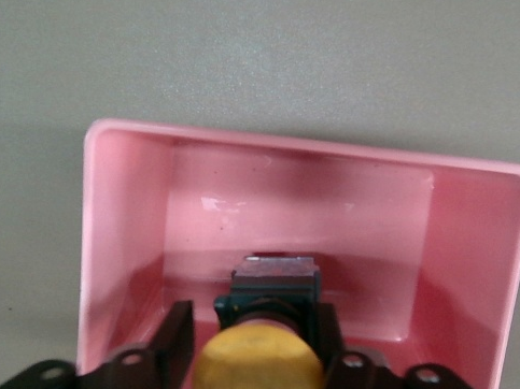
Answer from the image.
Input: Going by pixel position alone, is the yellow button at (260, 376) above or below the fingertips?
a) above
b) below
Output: b) below
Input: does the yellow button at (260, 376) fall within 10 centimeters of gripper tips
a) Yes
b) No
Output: a) Yes
